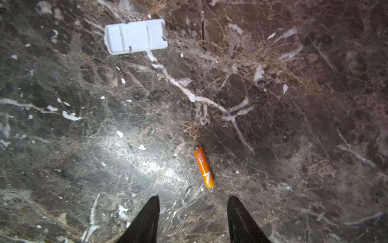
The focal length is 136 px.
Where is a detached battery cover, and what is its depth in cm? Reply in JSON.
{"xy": [136, 35], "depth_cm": 13.5}
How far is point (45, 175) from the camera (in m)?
0.164
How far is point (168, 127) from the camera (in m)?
0.150
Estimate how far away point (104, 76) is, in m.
0.144
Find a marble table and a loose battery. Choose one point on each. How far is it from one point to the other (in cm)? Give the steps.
Marble table: pixel (294, 126), depth ≈ 14.4 cm
Loose battery: pixel (203, 167), depth ≈ 14.6 cm
Gap in the image plane ≈ 10.5 cm
Depth gap = 14.6 - 14.4 = 0.2 cm
Straight-line distance = √(gap in the image plane² + depth gap²) = √(10.5² + 0.2²) = 10.5 cm
